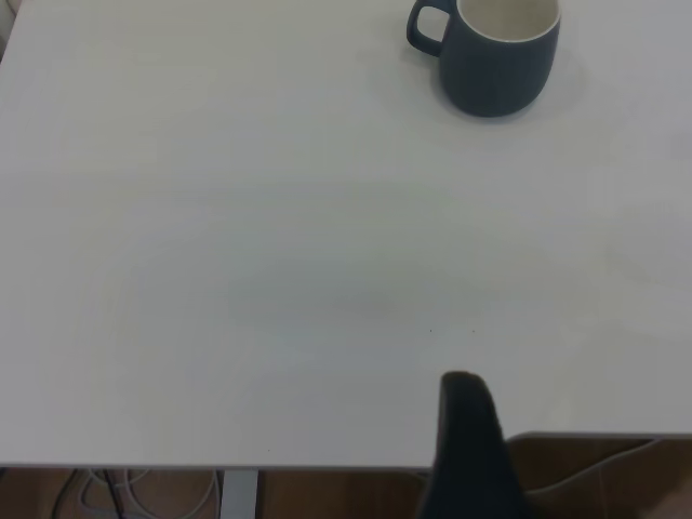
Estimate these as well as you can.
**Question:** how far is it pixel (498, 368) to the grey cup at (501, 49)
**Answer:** 23.5 centimetres

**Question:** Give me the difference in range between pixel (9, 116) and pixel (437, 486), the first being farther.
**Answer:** 49.1 centimetres

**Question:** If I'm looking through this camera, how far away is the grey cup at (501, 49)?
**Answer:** 49.5 centimetres

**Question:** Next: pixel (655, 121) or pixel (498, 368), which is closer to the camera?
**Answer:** pixel (498, 368)

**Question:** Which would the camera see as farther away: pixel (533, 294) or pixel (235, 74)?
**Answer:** pixel (235, 74)

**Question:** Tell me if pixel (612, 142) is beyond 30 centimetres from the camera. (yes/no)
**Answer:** yes

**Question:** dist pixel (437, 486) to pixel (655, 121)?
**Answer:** 56.6 centimetres

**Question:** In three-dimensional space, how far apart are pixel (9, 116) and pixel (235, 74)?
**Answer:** 19.7 centimetres

